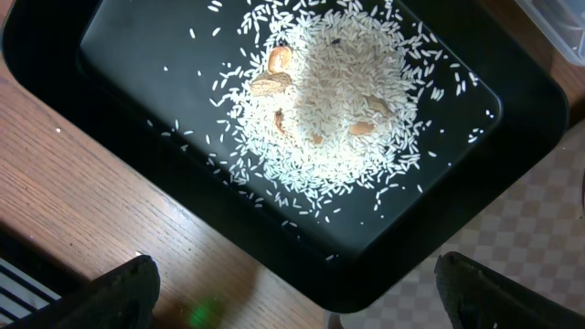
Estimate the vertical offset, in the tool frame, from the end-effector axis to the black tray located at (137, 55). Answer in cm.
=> 5.2 cm up.
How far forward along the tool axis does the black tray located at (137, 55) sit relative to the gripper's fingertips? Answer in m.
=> 0.138 m.
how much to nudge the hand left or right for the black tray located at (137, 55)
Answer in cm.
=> 10.5 cm to the left.
